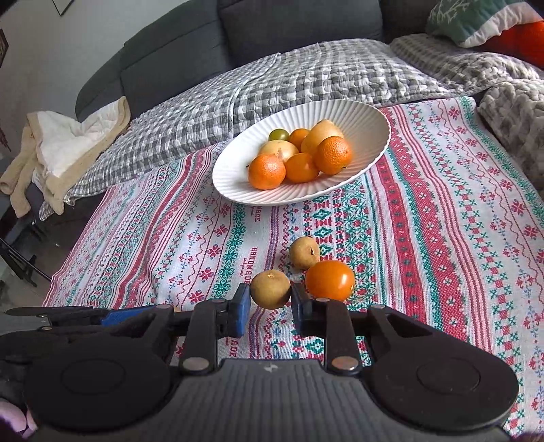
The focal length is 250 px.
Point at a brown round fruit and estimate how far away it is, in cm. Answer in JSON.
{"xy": [269, 287], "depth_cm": 13.1}
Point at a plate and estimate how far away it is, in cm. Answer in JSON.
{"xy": [365, 128], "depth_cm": 25.8}
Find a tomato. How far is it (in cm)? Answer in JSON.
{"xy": [331, 279], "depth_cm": 16.4}
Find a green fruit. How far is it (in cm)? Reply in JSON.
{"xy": [278, 134], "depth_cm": 30.2}
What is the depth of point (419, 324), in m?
0.071
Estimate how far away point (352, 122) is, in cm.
28.0
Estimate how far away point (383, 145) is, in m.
0.208
